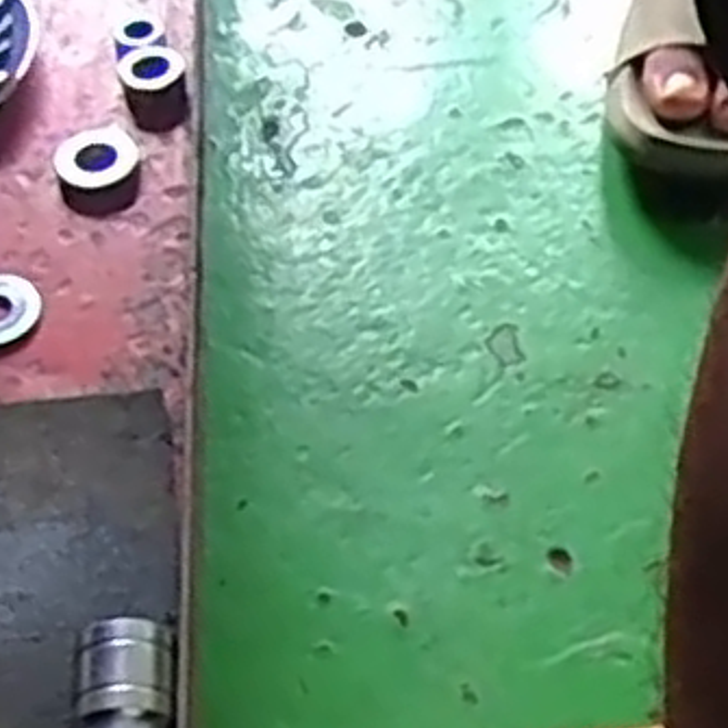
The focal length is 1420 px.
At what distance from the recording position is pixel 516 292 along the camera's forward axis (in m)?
0.633

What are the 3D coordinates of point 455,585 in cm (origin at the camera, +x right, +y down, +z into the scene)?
(3.4, 8.3, 54.1)

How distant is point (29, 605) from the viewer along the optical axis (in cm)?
36.4

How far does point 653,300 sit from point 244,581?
8.70 inches

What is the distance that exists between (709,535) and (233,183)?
45.0cm

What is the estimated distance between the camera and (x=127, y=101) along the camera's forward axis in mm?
499

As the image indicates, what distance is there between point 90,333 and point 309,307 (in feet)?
0.664

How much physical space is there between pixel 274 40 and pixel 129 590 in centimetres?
44.7

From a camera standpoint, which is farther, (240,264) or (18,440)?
(240,264)

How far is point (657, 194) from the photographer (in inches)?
25.66

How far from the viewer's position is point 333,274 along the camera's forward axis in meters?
0.640

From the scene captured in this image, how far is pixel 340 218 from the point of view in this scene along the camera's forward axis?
665 mm

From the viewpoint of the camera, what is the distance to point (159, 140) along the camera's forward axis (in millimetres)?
491

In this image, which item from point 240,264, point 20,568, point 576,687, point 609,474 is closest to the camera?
point 20,568

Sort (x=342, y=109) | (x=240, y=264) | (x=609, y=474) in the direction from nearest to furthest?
(x=609, y=474) < (x=240, y=264) < (x=342, y=109)

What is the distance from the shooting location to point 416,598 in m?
0.538

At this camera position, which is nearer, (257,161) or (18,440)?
(18,440)

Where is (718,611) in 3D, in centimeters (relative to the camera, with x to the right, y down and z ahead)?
(6.3, 4.4, 26.2)

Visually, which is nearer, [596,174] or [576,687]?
[576,687]

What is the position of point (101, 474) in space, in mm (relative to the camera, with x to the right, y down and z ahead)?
(-74, 31, 396)

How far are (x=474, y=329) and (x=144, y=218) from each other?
0.197 m

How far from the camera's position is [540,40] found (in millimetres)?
740

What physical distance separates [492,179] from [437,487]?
0.179 metres
